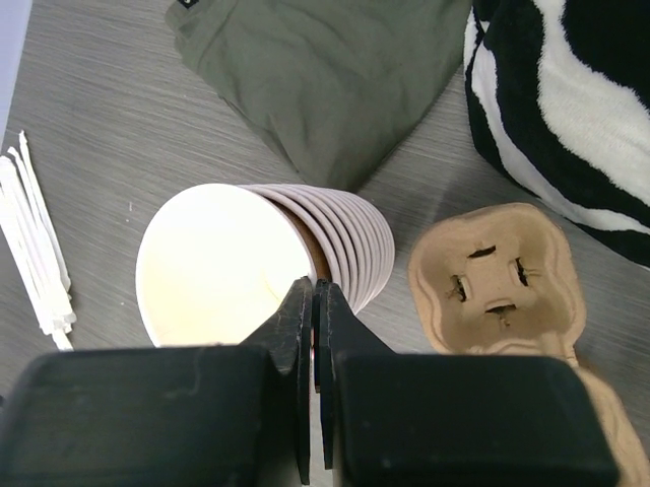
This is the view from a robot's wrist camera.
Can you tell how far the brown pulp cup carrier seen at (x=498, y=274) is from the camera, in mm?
Depth: 300 millimeters.

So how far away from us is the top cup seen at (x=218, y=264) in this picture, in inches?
About 7.4 inches from the camera.

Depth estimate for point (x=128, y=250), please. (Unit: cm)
The camera is 47.8 centimeters from point (x=128, y=250).

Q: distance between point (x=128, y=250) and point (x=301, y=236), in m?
My estimate is 0.402 meters.

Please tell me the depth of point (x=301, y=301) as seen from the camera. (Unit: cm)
Estimated at 11.8 centimeters.

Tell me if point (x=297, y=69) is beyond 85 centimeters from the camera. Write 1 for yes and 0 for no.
0

